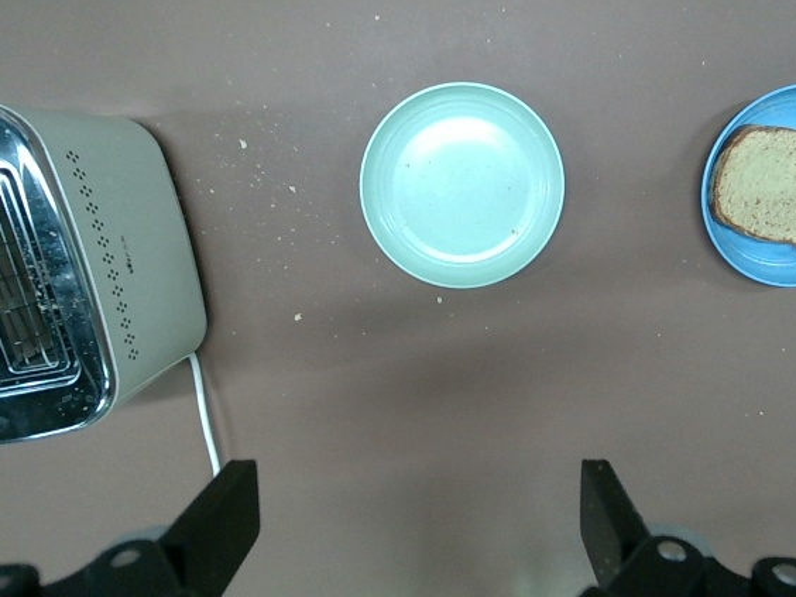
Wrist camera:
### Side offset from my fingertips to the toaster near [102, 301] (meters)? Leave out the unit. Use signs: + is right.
-0.252

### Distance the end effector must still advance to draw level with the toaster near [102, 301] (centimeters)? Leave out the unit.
23.9

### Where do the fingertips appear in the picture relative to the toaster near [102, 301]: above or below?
below

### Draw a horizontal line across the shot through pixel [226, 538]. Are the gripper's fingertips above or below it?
above

